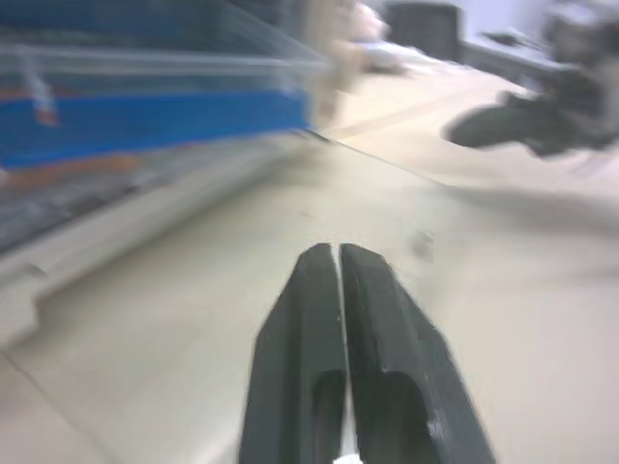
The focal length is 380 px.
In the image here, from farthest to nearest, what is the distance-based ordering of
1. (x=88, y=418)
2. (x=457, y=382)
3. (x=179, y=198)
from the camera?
(x=179, y=198) → (x=88, y=418) → (x=457, y=382)

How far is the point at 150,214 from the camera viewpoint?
7.07 inches

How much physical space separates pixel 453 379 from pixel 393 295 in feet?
0.057

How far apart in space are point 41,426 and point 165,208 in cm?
10.1

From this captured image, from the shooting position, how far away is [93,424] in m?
0.135

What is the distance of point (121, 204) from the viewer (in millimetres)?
172

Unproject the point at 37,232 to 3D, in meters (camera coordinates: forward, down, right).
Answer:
(0.149, 0.000, -0.108)

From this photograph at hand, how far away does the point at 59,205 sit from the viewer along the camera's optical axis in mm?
162

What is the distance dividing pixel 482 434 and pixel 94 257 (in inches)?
6.28

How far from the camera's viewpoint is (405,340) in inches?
2.46

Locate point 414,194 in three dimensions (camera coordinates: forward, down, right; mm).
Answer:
(293, -30, 80)

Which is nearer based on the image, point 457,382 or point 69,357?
point 457,382

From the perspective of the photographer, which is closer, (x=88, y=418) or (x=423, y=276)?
(x=88, y=418)

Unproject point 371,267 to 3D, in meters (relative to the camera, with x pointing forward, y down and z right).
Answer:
(0.078, 0.007, 0.013)

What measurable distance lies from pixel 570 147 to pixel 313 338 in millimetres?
288

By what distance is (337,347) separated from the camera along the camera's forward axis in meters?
0.061

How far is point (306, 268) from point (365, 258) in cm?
1.3

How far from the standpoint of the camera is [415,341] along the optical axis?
63 mm

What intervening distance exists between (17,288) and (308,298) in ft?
0.400

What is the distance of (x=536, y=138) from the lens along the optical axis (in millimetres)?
274

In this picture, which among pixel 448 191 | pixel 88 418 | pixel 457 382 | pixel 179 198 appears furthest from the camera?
pixel 448 191

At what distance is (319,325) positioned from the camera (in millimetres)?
65
